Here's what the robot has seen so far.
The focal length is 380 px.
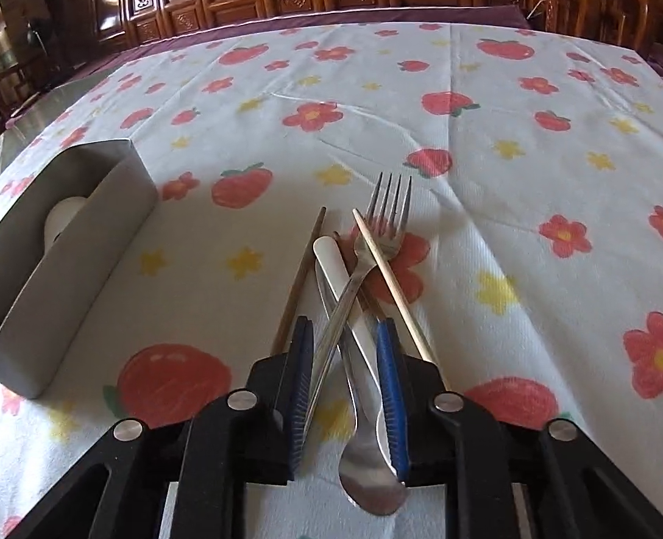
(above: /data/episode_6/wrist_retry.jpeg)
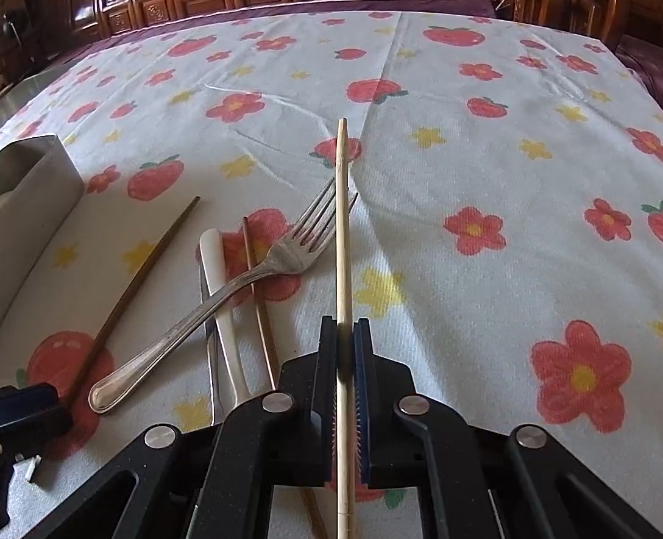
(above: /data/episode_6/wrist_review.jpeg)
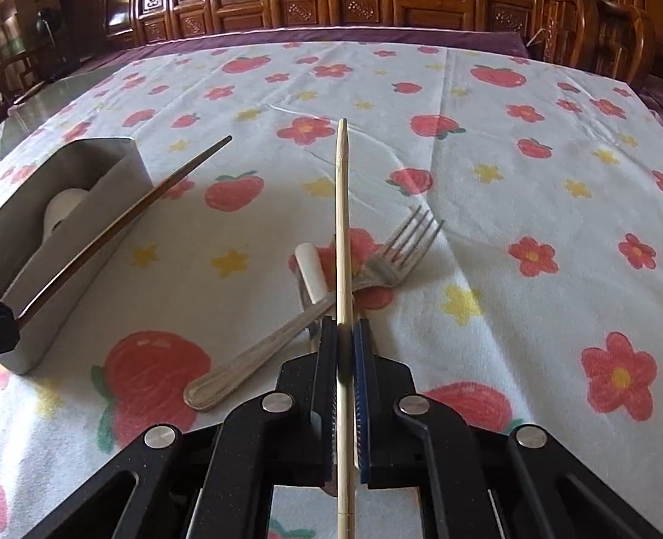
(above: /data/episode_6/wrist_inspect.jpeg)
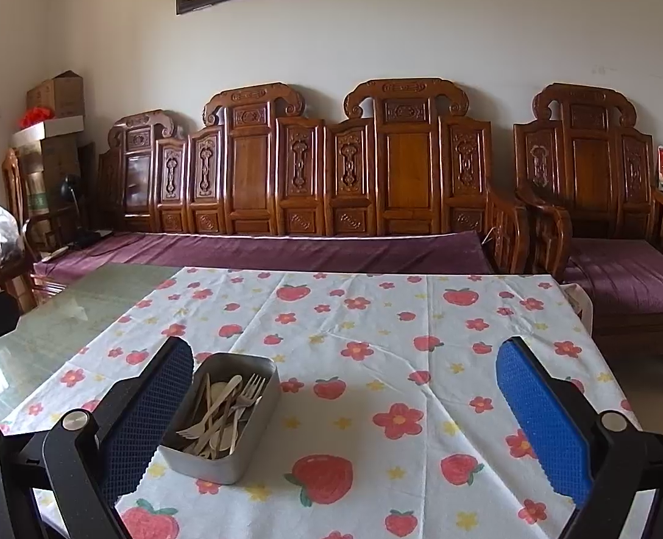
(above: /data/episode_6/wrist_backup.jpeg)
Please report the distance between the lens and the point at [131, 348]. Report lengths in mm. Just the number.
691

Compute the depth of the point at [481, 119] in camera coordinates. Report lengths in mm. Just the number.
1412

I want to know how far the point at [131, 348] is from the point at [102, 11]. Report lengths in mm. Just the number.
2197

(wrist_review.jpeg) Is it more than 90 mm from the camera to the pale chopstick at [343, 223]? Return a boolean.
true

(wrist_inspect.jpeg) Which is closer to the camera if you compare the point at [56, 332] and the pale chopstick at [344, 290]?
pale chopstick at [344, 290]

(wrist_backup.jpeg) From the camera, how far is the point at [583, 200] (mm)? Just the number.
1304

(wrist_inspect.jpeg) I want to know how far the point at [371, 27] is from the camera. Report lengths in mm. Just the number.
1014

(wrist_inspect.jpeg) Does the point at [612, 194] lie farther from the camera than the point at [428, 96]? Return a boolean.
false

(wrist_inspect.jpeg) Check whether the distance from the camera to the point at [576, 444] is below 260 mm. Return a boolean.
true

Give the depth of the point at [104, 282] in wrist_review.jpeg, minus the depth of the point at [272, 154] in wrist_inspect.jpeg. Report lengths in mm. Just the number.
-123

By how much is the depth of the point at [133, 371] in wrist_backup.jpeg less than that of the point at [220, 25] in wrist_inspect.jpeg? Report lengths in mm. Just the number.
577

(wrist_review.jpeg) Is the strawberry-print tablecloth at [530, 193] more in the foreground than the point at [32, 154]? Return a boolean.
true

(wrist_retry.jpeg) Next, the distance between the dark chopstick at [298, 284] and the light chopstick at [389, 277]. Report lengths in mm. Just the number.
52

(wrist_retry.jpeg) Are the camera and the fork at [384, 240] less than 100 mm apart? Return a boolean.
false

